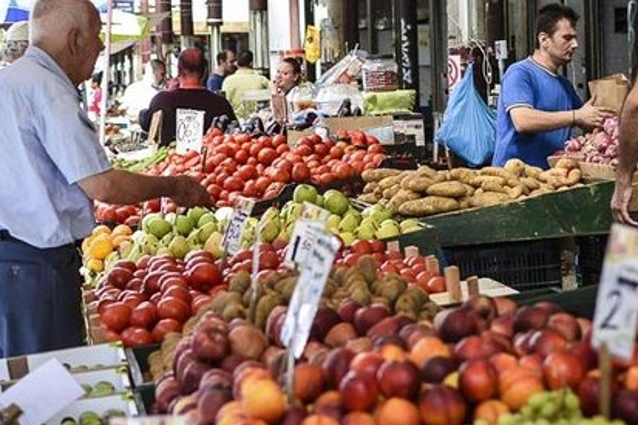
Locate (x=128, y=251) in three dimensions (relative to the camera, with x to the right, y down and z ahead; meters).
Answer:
(-0.93, 0.19, 6.33)

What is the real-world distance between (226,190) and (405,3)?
59.4 ft

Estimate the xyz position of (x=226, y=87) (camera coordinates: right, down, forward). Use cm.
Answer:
(-107, -144, 1499)

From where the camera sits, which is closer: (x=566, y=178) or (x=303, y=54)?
(x=566, y=178)

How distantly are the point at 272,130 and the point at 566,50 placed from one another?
3706 millimetres

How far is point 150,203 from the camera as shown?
7.66 m

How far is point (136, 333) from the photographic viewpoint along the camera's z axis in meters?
4.40

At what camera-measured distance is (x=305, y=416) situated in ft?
9.10

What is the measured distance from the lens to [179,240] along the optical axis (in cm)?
607

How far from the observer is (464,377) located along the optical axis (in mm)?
2814

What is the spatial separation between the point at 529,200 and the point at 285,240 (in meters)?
1.35

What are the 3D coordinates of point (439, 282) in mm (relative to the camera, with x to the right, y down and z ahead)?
(427, 247, 4644)

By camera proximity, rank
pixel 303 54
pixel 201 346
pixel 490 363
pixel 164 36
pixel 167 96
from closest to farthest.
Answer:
pixel 490 363 < pixel 201 346 < pixel 167 96 < pixel 303 54 < pixel 164 36

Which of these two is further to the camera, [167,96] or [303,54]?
[303,54]

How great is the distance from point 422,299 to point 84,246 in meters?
3.67

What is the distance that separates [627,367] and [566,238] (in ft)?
12.1

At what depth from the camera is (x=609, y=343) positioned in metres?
2.40

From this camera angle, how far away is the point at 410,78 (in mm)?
23384

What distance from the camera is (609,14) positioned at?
18573 millimetres

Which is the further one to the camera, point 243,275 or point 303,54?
point 303,54

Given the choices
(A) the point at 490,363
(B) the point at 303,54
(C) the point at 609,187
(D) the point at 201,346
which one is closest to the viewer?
(A) the point at 490,363

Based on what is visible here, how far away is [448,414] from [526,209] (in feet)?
12.1

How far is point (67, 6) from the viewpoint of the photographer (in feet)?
15.2
